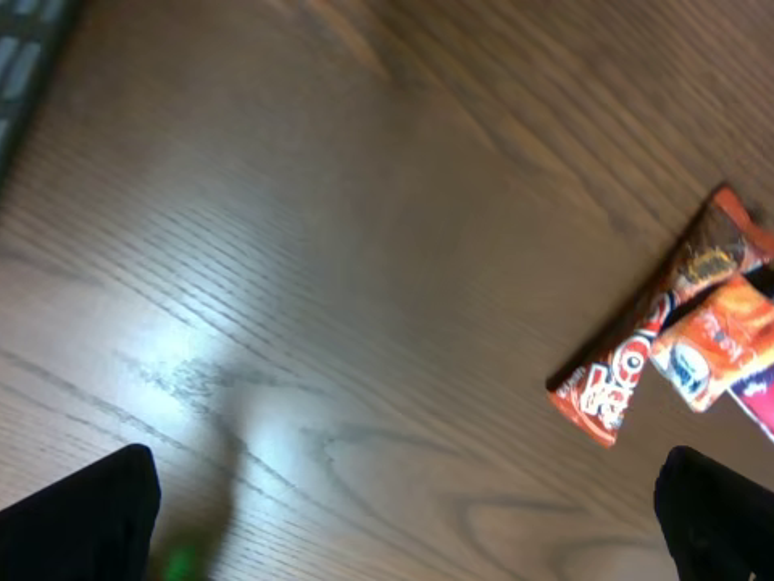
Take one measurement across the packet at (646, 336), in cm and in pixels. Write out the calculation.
Physical span ≈ 17.0 cm
Edges: (572, 422), (749, 219)
Span in pixels = √((749 - 572)² + (422 - 219)²) = 269 px
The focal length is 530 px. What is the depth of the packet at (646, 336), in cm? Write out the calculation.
Depth = focal length · physical span / span in pixels = 530 · 17.0 / 269 = 33.5 cm
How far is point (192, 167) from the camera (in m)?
0.289
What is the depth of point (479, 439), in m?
0.363
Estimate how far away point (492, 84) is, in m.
0.299
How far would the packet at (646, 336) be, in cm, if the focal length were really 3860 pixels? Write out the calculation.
Depth = focal length · physical span / span in pixels = 3860 · 17.0 / 269 = 243.9 cm
